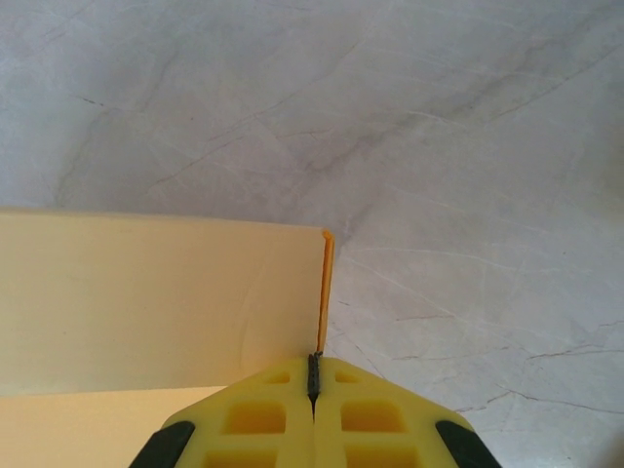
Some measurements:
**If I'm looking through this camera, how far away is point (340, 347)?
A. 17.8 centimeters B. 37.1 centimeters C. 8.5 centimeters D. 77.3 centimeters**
A

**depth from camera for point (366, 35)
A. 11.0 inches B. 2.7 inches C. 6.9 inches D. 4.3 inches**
C

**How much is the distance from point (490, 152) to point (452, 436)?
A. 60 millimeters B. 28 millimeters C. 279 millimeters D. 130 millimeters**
D

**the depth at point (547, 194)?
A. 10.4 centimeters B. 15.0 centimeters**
B

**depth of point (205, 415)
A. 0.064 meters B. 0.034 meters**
A

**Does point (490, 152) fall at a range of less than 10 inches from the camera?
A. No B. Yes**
B

